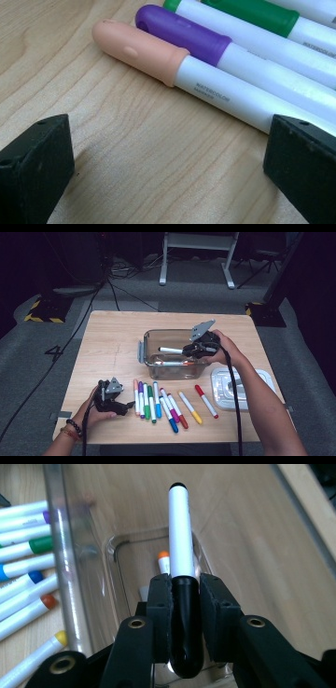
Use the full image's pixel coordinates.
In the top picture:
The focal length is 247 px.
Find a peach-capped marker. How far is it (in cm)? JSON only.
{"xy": [138, 48], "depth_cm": 10.8}
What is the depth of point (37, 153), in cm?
6.4
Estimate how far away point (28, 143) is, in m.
0.065
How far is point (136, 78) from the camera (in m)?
0.119
